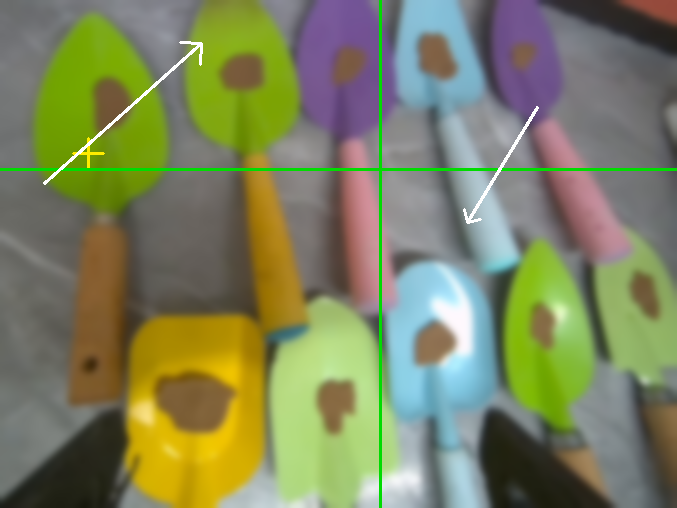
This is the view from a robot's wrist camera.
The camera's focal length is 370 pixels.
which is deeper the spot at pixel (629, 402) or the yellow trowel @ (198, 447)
spot at pixel (629, 402)

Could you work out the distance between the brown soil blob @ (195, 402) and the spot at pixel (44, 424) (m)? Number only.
0.075

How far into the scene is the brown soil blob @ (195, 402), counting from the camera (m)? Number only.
0.191

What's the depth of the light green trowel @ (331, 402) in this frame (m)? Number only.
0.220

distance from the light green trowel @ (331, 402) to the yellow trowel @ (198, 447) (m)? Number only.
0.075

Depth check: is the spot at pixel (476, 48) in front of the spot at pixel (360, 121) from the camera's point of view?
no

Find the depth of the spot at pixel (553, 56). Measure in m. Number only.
0.306

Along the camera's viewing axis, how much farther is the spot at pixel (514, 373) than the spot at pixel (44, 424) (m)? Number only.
0.074

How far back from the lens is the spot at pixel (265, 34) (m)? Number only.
0.227

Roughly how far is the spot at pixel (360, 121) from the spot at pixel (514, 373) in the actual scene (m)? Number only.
0.181

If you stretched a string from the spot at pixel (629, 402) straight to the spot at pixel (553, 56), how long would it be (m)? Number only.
0.246

